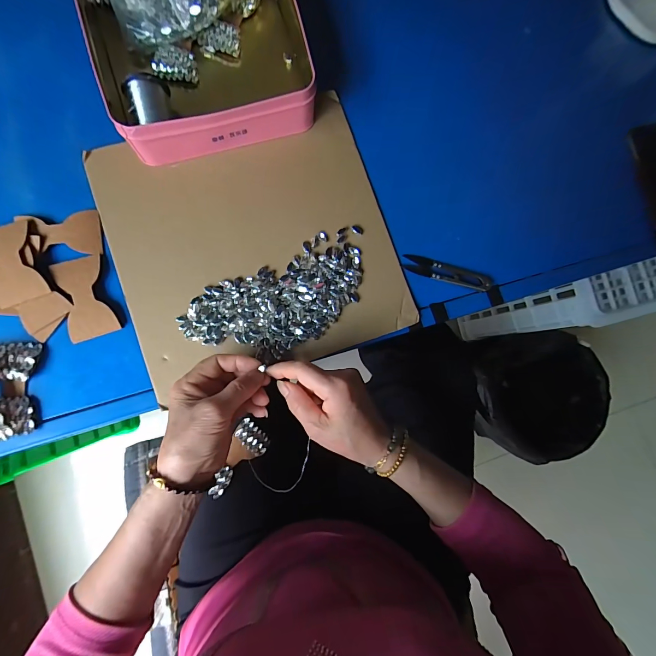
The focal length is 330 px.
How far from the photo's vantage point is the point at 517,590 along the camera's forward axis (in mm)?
272

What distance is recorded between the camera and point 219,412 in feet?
0.881

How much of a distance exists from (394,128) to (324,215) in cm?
39.0

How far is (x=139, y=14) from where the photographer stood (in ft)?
1.166

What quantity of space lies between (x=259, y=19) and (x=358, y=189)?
0.247 meters

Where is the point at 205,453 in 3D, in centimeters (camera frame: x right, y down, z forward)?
(-9.7, 9.8, 26.1)

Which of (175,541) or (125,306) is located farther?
(125,306)

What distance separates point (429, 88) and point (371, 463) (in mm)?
655

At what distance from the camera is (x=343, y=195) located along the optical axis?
38.3 cm

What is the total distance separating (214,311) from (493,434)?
74.2cm

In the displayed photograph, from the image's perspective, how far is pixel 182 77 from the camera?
361 mm

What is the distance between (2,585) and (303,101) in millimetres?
1373

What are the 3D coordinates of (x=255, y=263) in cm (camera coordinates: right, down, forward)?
(-8.0, -7.1, 36.5)

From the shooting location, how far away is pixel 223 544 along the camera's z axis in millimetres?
385

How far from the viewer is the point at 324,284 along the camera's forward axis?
13.88 inches

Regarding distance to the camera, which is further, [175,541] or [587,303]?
[587,303]

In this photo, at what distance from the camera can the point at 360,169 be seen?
1.257 ft

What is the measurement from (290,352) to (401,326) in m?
0.127

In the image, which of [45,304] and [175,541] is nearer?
[175,541]

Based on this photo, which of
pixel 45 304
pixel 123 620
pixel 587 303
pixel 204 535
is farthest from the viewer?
pixel 587 303

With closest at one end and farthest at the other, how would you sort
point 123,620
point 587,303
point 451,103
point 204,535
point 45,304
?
point 123,620 < point 45,304 < point 204,535 < point 587,303 < point 451,103

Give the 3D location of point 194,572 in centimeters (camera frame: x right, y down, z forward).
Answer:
(-15.9, 29.3, 39.6)

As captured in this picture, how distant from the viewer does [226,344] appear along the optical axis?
1.141 ft
